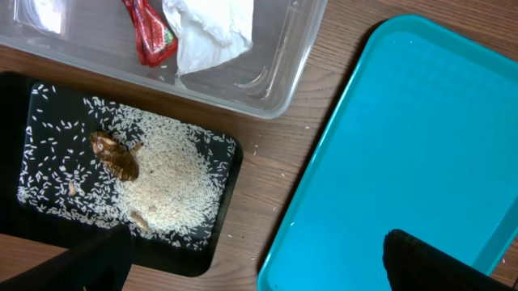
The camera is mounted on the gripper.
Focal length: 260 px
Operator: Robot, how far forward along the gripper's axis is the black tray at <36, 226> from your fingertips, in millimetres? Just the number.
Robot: 181
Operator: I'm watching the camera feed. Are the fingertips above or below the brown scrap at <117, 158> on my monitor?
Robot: below
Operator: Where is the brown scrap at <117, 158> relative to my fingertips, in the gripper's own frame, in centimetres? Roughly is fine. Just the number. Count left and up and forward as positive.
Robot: (17, -8, 20)
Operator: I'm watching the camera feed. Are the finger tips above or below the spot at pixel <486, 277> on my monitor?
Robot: above
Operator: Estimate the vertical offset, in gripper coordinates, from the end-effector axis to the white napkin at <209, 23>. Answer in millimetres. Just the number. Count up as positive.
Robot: 68
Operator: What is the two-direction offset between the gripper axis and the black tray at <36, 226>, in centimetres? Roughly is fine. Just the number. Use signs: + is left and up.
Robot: (28, -17)
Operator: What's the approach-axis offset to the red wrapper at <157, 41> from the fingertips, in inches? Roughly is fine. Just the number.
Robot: 9
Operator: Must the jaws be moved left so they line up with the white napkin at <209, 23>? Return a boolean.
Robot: true
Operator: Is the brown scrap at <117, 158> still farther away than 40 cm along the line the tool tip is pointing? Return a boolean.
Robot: false
